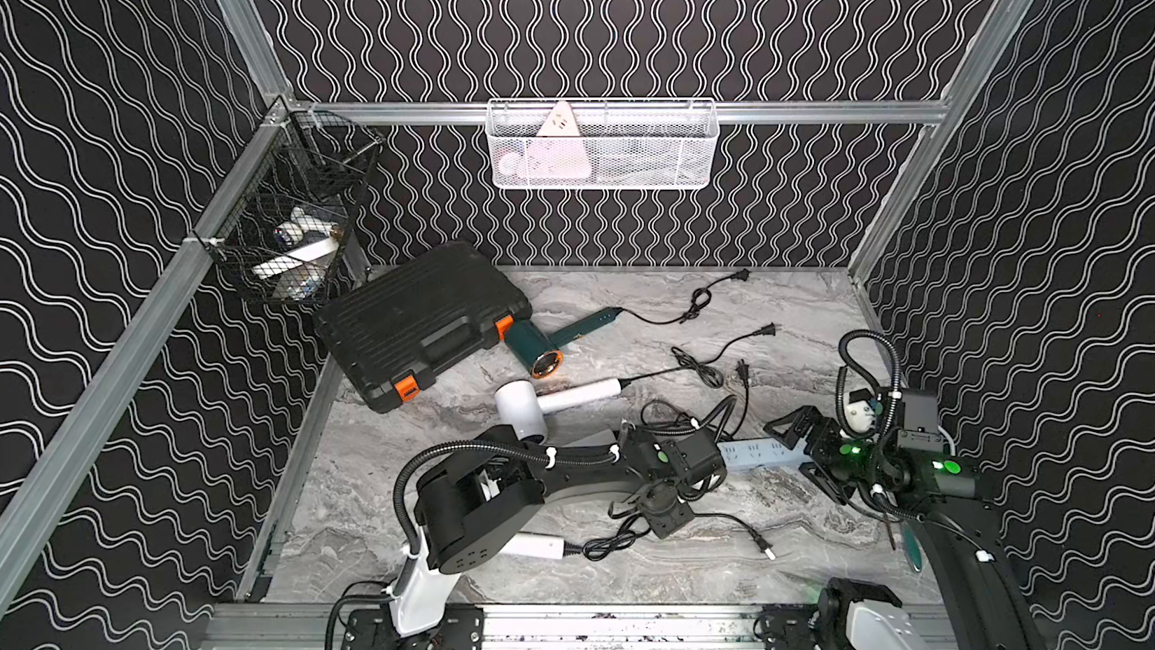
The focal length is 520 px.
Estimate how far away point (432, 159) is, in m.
1.052
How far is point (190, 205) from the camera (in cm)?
73.0
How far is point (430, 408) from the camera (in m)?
1.000
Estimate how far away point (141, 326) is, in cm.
62.3
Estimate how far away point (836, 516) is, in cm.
87.1
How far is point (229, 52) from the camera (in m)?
0.820
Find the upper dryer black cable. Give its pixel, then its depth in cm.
(705, 370), 103.7 cm
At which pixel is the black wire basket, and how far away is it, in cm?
(279, 231), 85.4 cm
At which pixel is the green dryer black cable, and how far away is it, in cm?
(701, 297), 117.4 cm
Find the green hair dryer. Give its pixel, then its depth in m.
(541, 351), 0.993 m
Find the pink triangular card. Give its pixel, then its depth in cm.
(558, 150), 87.4 cm
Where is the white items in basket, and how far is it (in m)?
(308, 245), 0.775 m
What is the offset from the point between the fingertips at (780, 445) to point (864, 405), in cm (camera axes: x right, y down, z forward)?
9.2, -7.2, -6.5
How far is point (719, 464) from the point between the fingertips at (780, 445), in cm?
14.2
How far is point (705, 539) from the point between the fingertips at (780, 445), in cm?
20.3
